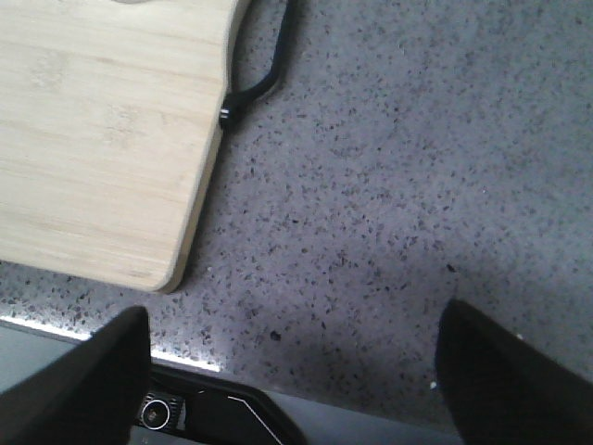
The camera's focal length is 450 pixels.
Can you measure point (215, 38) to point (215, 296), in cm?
Around 12.0 centimeters, point to point.

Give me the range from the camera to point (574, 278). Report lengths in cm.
Approximately 20.1 centimeters.

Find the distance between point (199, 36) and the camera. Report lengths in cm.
Looks like 21.7 centimeters.

